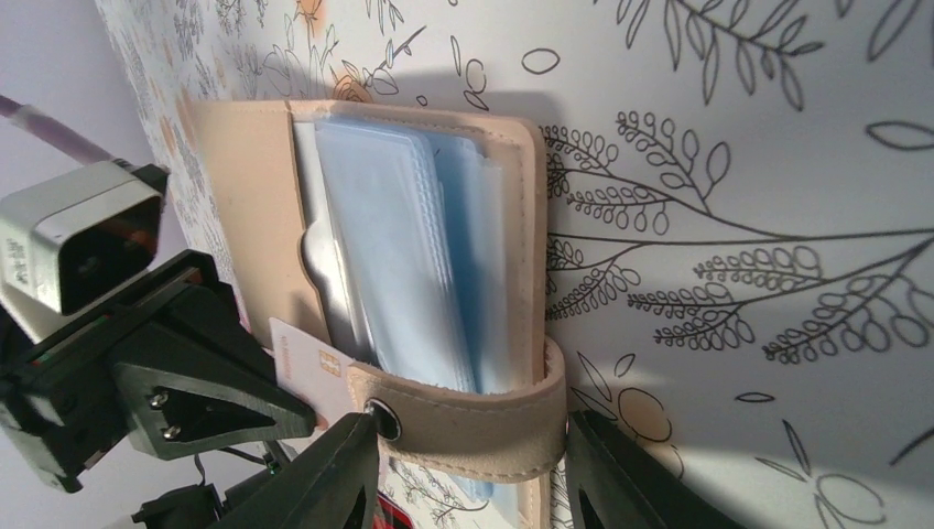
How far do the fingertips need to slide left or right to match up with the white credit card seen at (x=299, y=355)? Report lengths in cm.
6.6 to the left
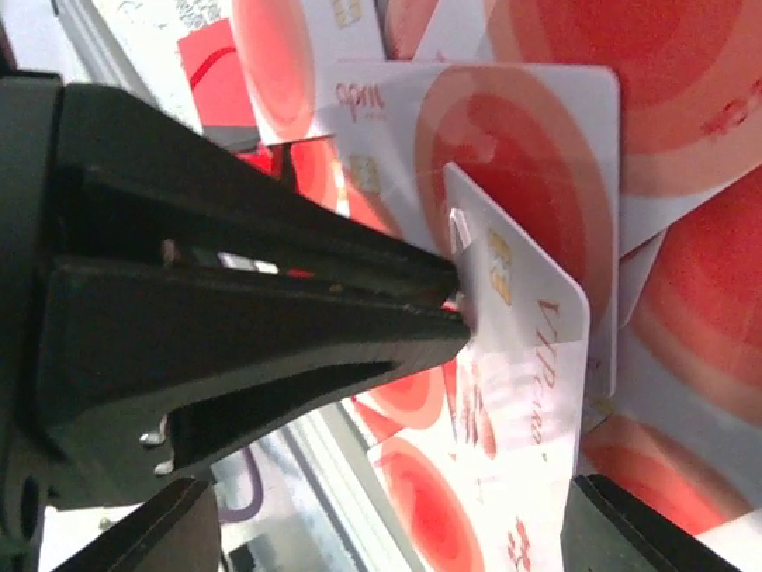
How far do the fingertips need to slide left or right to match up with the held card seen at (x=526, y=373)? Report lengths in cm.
2.4 to the right
